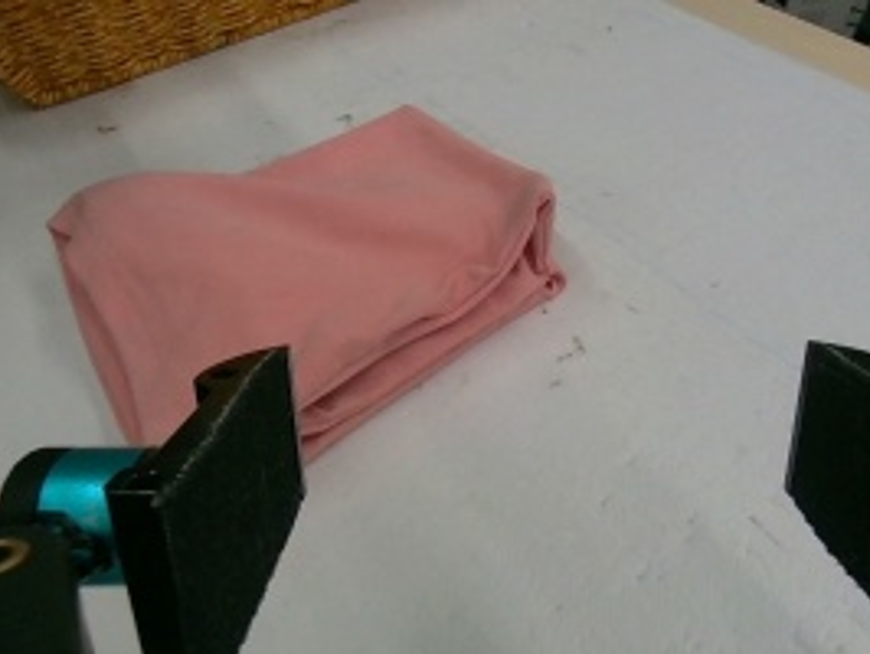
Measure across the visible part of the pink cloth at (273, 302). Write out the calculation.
Actual size ≈ 18.7 cm
Opposite edges: (90, 348), (551, 235)
Apparent size = √((551 - 90)² + (348 - 235)²) = 475 px
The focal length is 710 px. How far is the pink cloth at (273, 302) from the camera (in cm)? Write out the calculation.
Distance from the camera = focal length × actual size / apparent size = 710 × 18.7 / 475 = 28.0 cm
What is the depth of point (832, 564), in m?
0.219
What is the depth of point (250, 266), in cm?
27.5
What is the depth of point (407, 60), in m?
0.440
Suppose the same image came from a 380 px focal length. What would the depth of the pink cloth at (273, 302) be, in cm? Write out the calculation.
Distance from the camera = focal length × actual size / apparent size = 380 × 18.7 / 475 = 15.0 cm
